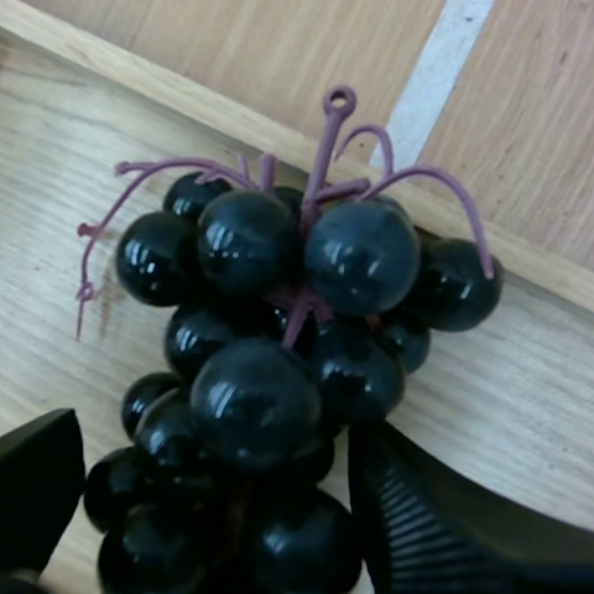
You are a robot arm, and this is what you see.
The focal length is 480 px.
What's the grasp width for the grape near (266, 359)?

My estimate is 2.1 cm.

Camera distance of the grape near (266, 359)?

It's roughly 7.7 cm from the lens.

